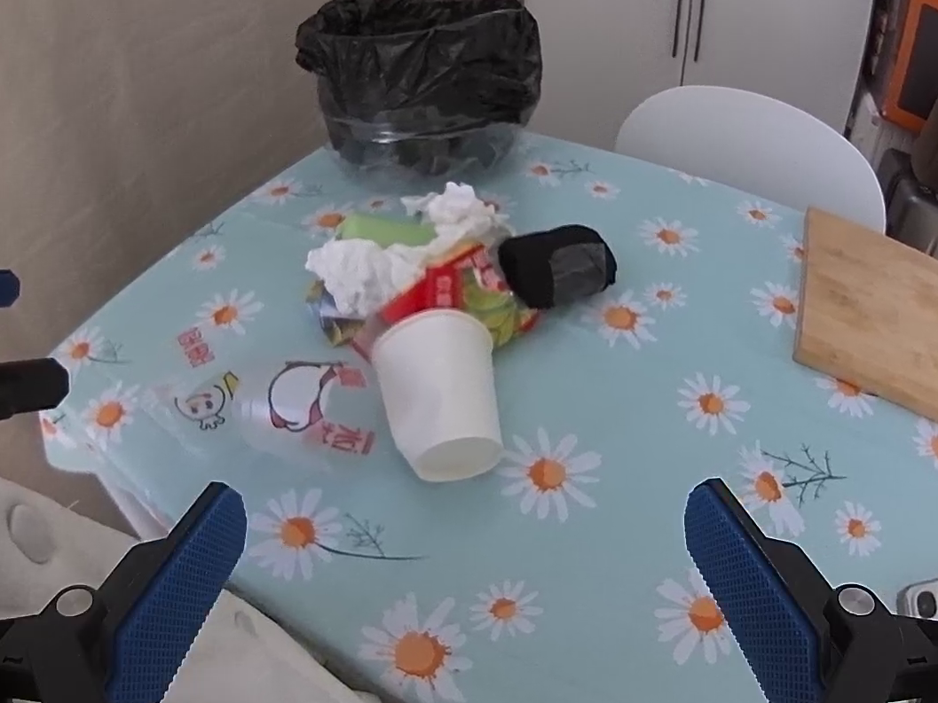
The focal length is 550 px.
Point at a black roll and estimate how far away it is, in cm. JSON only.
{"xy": [558, 264], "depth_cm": 40.4}
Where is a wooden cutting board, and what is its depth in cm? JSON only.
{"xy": [913, 331], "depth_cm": 36.9}
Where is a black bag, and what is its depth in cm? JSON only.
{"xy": [425, 82], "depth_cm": 45.6}
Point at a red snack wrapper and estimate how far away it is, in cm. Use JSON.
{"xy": [452, 286], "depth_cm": 38.3}
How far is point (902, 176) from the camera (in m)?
0.84
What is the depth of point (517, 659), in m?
0.25
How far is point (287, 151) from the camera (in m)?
0.89
